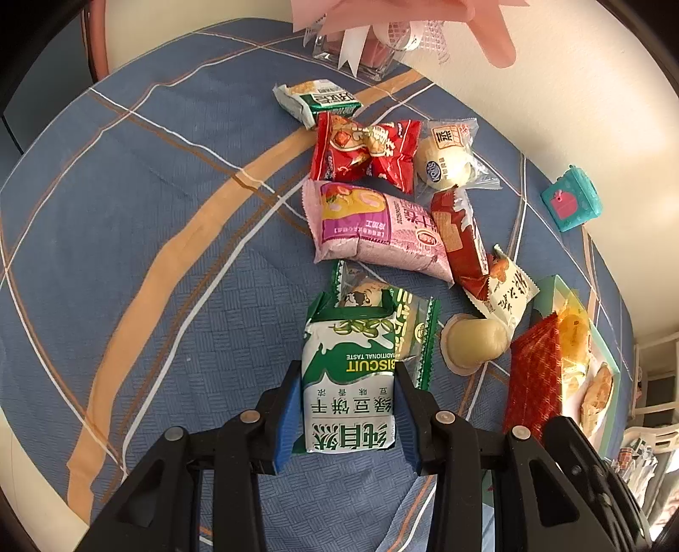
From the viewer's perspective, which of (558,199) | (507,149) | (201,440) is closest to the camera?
(201,440)

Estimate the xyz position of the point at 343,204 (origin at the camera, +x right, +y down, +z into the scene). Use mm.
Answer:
(0, -54, 145)

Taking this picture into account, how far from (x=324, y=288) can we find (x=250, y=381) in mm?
73

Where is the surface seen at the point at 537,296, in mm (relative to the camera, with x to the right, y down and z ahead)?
(202, -2, 219)

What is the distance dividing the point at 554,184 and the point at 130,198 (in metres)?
0.51

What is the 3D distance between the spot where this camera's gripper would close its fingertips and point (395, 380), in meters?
0.03

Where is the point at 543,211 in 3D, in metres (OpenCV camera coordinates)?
(0.293, -0.128, 0.284)

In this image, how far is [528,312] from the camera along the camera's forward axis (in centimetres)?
21.5

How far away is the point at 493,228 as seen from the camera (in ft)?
0.75

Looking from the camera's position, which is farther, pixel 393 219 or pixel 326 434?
pixel 393 219

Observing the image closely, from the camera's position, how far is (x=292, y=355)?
0.15 metres

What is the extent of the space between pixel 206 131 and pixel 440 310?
0.25 meters

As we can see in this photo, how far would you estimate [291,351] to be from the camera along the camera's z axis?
0.484 ft

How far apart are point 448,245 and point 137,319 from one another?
0.700 ft

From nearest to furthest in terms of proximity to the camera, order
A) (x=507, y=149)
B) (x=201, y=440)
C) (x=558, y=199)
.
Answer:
(x=201, y=440)
(x=558, y=199)
(x=507, y=149)

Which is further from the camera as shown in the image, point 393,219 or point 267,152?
point 267,152

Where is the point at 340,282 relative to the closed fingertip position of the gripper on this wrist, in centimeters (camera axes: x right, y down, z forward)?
(-0.2, -4.5, 2.8)

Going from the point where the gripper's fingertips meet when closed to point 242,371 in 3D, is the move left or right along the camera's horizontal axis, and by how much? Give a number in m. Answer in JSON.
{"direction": "left", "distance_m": 0.057}

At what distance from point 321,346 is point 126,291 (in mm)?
133

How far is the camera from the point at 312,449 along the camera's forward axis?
0.10 m

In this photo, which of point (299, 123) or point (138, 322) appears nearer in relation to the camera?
point (138, 322)

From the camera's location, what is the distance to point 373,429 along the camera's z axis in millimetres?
104

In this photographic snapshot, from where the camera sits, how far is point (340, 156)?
0.562 feet

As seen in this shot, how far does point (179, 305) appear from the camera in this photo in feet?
0.44

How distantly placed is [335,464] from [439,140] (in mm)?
256

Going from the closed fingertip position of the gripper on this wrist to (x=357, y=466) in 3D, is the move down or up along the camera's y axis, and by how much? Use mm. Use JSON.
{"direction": "down", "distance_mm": 70}

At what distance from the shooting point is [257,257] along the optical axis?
0.16 m
